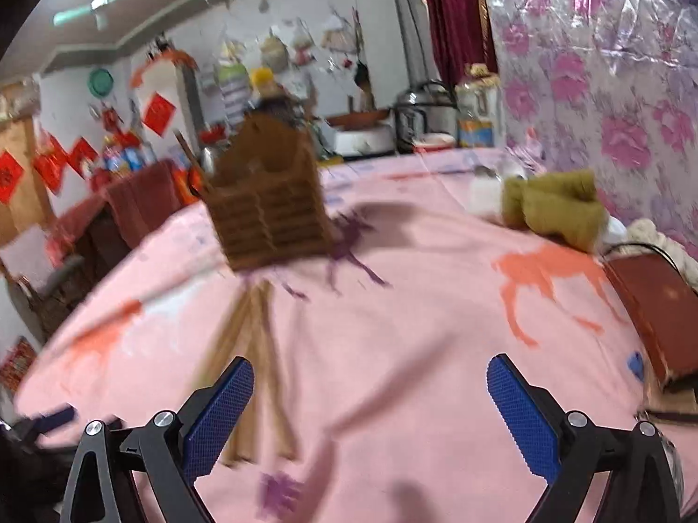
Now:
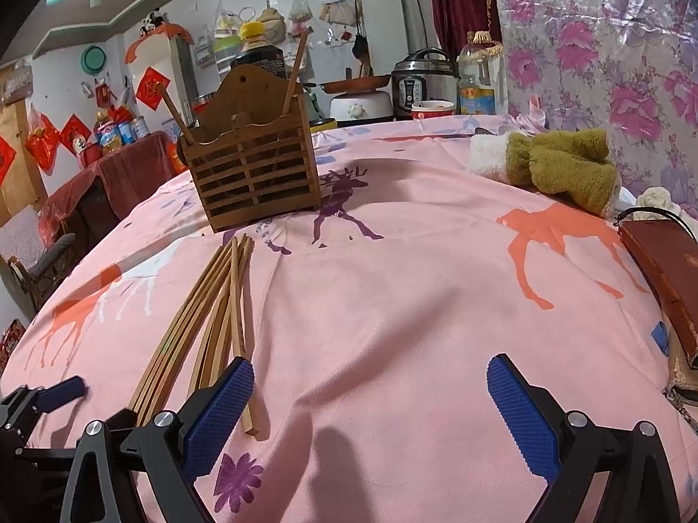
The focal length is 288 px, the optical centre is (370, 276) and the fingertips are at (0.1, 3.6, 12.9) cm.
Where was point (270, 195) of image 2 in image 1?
[285, 242]
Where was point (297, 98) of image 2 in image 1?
[307, 149]
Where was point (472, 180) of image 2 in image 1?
[470, 225]
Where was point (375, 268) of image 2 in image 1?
[384, 313]
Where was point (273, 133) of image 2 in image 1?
[285, 182]
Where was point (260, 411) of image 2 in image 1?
[294, 439]
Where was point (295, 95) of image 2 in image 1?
[304, 146]
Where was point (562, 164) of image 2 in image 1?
[552, 205]
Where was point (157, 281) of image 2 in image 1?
[180, 318]
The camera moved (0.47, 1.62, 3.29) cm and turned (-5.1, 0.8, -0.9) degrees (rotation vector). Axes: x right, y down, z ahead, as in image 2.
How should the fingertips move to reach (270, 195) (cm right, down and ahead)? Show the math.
Same point in image 1: (285, 242)
Lens distortion: too large to triangulate
Depth: about 31.0 cm
Right of the camera: about -11.6 cm
Down from the camera: about -9.4 cm
From the fingertips = (right, down, depth) - fingertips = (-11.6, -9.4, 31.0) - (0.1, 3.6, 12.9) = (-11.7, -13.0, 18.1) cm
If I closed now, would that point be between the fingertips? no
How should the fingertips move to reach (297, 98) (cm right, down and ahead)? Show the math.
Same point in image 1: (307, 149)
Lens distortion: too large to triangulate
Depth: about 24.8 cm
Right of the camera: about -7.5 cm
Down from the camera: about -18.3 cm
From the fingertips = (right, down, depth) - fingertips = (-7.5, -18.3, 24.8) - (0.1, 3.6, 12.9) = (-7.6, -21.9, 11.9) cm
If I closed now, would that point be between the fingertips? no
